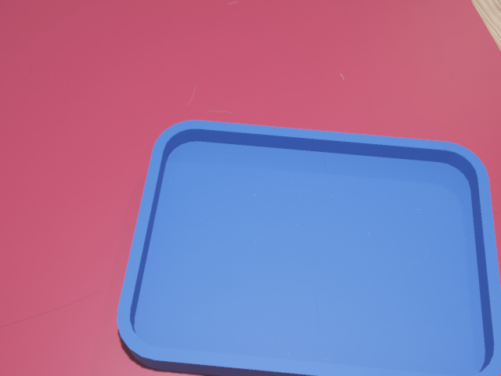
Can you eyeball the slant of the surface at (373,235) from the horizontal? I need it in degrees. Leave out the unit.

0

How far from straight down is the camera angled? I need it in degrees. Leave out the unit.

30

